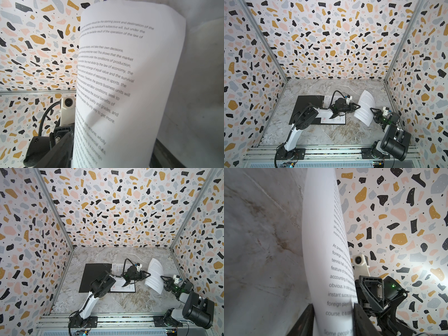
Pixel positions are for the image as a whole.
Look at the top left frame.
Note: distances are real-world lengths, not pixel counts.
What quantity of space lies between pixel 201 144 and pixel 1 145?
3.898 ft

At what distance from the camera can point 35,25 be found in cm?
44.9

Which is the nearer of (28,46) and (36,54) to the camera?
(28,46)

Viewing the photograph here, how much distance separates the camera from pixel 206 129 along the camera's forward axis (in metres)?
0.09

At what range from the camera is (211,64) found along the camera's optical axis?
3.43 inches

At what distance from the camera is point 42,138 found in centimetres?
25.5

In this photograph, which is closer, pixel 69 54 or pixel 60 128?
pixel 60 128

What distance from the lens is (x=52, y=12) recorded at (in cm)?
41.9

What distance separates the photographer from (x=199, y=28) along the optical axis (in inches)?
3.75

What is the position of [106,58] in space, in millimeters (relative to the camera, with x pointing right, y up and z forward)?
(-6, 22, 84)

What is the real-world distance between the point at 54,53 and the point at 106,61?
66.3 centimetres

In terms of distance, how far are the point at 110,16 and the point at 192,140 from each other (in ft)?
0.46

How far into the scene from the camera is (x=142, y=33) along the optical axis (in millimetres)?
80

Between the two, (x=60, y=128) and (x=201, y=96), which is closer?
(x=201, y=96)

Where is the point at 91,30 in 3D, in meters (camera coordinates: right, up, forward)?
(-0.021, 0.052, 0.095)

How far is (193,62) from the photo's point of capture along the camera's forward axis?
3.94 inches

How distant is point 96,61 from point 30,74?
2.920 feet

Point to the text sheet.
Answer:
[136, 72]
